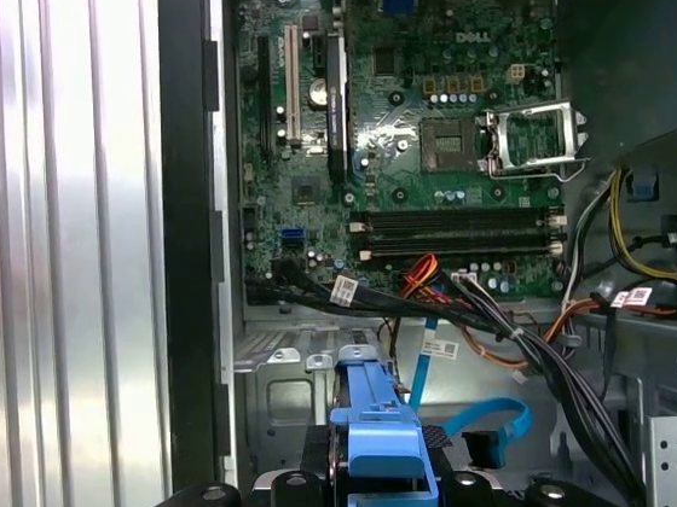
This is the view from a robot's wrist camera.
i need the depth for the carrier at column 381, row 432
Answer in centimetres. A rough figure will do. 12 cm
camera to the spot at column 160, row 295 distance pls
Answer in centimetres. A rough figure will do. 38 cm
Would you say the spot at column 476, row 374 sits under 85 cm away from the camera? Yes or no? Yes
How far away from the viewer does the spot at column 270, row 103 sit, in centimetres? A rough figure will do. 36 cm
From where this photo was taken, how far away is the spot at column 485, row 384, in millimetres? 377 mm
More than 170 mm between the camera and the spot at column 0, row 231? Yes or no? Yes
